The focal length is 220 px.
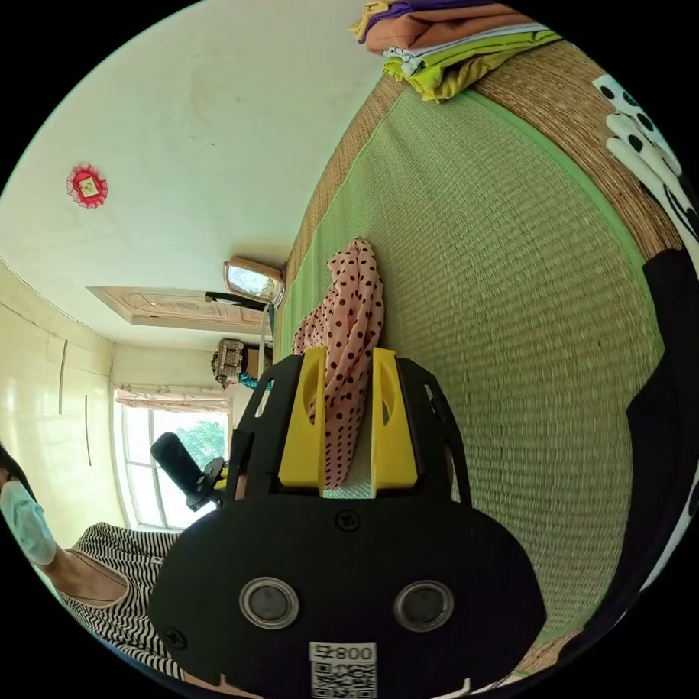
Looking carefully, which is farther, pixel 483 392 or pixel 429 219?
pixel 429 219

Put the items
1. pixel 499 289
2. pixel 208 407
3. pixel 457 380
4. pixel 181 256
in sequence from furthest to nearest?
1. pixel 208 407
2. pixel 181 256
3. pixel 457 380
4. pixel 499 289

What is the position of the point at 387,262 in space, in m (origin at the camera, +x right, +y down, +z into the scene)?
(0.046, -0.104, 0.244)

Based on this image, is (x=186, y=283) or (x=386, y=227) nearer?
(x=386, y=227)

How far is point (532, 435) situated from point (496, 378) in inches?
1.66

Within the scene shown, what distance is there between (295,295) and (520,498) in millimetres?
829

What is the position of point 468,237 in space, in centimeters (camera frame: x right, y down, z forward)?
(9.3, -8.7, 14.0)

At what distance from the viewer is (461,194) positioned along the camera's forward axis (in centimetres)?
14.1

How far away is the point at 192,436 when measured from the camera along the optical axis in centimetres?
267.0

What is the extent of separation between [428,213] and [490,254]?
0.092 meters

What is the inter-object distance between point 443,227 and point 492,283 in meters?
0.078

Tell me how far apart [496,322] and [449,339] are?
0.135 feet

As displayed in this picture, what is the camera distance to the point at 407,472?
2.41 inches

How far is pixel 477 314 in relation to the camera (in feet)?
0.440

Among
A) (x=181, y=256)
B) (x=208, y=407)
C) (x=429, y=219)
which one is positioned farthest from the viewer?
(x=208, y=407)

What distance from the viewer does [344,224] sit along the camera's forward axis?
399mm

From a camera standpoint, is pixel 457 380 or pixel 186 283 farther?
pixel 186 283

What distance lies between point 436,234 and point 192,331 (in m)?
2.715

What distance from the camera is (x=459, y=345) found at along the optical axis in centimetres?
14.7

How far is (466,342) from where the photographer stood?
141mm

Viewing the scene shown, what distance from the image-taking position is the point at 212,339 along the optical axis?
243.5 cm

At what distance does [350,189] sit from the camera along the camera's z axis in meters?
0.377

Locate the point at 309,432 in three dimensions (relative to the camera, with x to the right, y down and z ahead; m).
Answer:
(-0.015, 0.029, 0.073)
